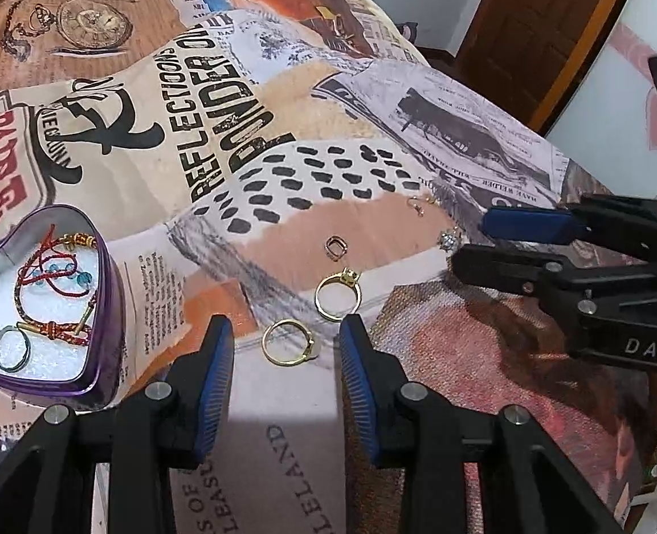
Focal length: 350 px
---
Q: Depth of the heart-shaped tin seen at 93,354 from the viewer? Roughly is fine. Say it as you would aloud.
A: one hundred thirteen millimetres
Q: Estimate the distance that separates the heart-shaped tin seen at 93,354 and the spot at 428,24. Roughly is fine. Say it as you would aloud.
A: two thousand two hundred forty-two millimetres
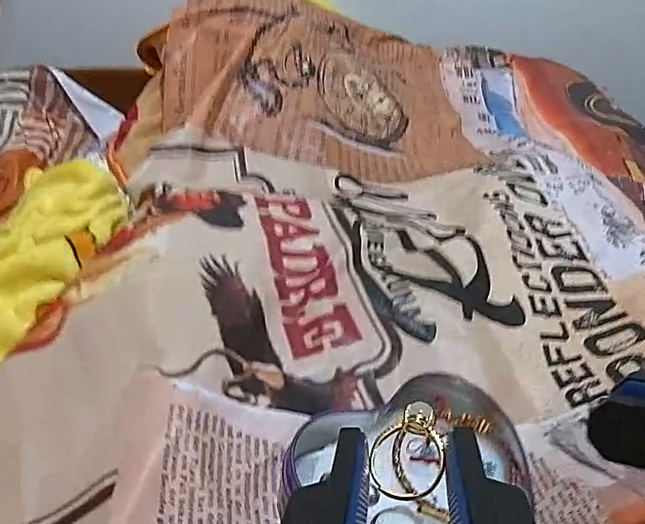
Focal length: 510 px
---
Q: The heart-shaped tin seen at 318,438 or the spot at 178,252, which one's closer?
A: the heart-shaped tin seen at 318,438
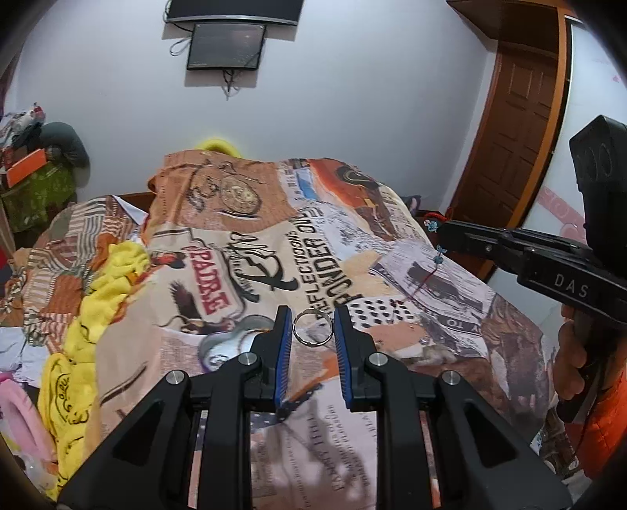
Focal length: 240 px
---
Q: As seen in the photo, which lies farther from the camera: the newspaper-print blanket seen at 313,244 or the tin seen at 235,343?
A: the newspaper-print blanket
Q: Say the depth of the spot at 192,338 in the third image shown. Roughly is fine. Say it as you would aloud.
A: two hundred fifty-three millimetres
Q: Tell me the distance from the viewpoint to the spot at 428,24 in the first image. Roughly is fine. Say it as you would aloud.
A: one thousand six hundred fifty-nine millimetres
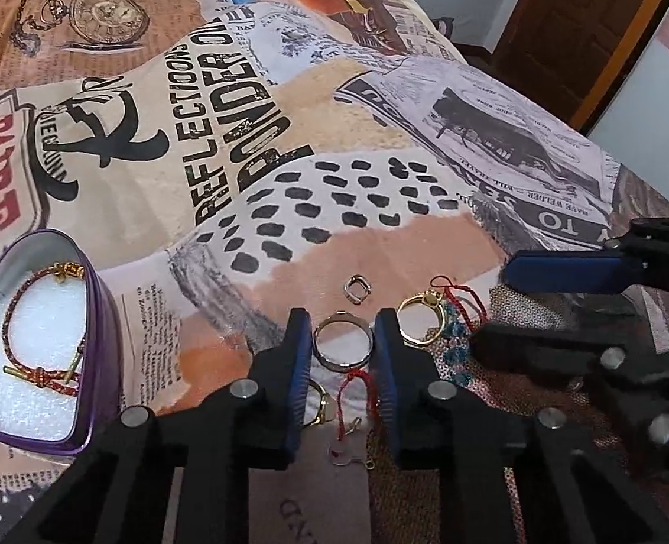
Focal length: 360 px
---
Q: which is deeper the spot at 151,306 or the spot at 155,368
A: the spot at 151,306
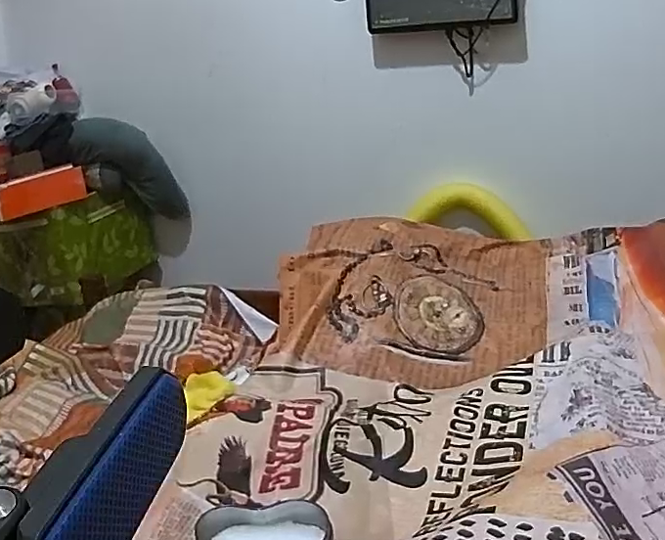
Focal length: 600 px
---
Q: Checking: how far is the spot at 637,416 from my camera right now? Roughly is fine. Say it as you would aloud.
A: four hundred eighty-nine millimetres
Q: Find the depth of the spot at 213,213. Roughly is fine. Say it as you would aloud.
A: one thousand nine hundred fifty-five millimetres
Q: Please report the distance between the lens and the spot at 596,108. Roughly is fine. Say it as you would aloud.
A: one thousand four hundred twenty-seven millimetres
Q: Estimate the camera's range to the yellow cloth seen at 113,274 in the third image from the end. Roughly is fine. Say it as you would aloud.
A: three hundred forty-nine millimetres
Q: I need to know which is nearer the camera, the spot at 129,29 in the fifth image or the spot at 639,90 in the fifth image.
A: the spot at 639,90 in the fifth image
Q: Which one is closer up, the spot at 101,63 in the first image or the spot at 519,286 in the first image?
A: the spot at 519,286 in the first image
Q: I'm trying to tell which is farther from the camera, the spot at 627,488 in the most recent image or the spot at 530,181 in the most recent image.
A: the spot at 530,181 in the most recent image
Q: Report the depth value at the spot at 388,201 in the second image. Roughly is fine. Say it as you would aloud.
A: four hundred thirty-six millimetres
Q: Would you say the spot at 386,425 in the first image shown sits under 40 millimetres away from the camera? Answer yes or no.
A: no
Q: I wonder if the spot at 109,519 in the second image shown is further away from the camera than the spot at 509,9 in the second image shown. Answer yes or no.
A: no
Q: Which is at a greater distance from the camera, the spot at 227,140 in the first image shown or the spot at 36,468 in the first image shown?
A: the spot at 227,140 in the first image shown
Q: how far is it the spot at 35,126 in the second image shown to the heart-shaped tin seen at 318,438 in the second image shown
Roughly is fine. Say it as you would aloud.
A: eight hundred nine millimetres
